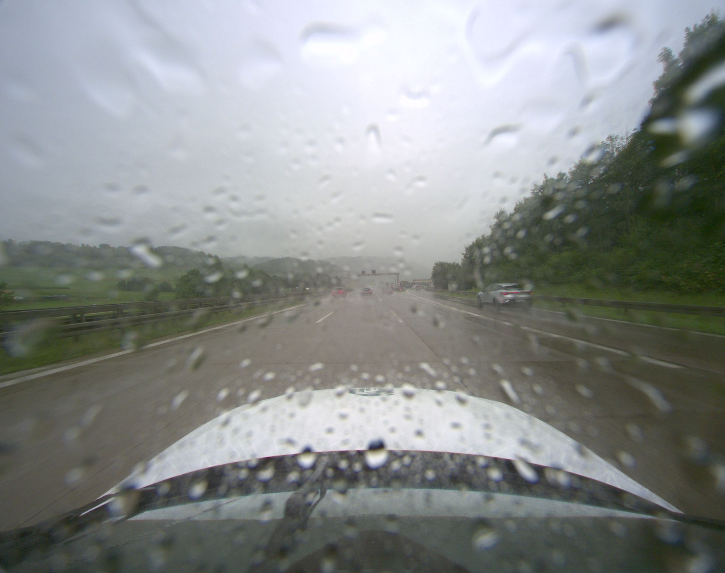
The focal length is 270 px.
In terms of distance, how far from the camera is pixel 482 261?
46015 mm

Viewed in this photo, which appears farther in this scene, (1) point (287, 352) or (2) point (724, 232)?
(2) point (724, 232)

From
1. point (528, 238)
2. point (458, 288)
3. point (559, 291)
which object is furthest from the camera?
point (458, 288)

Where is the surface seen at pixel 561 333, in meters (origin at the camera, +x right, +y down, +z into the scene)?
(6.04, 1.49, 8.47)

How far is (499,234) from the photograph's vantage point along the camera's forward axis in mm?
41395

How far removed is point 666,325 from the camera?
30.2 ft

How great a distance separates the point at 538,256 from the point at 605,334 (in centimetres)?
2200

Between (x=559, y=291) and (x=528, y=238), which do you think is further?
(x=528, y=238)

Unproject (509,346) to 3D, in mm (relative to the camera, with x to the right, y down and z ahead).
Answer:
(3518, 1515, 6723)

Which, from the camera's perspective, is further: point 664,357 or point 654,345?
point 654,345

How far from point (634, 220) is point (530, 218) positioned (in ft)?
45.1

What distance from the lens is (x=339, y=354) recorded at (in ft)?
20.4

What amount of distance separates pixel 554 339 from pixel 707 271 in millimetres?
11798

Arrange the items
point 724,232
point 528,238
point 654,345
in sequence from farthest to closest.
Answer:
point 528,238, point 724,232, point 654,345

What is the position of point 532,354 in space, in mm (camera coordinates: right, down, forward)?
(3660, 1515, 5999)

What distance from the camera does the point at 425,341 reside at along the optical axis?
7.73 meters

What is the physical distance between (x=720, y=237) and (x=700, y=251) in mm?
1136

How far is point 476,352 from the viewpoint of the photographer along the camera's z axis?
20.8 ft

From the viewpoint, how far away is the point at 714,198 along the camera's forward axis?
17745mm

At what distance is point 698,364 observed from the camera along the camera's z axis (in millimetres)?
4951

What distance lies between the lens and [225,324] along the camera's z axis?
41.6 ft

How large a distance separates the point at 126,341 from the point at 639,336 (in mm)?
14497

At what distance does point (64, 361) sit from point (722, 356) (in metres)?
14.2
